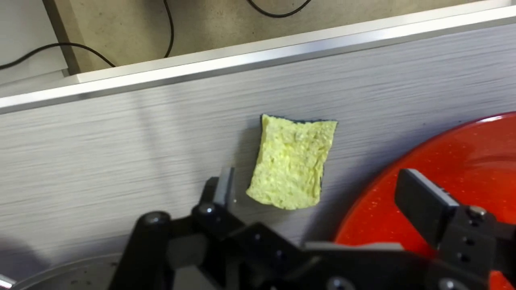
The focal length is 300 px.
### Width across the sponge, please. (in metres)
Around 0.048 m.

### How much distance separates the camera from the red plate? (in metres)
Around 0.223 m.

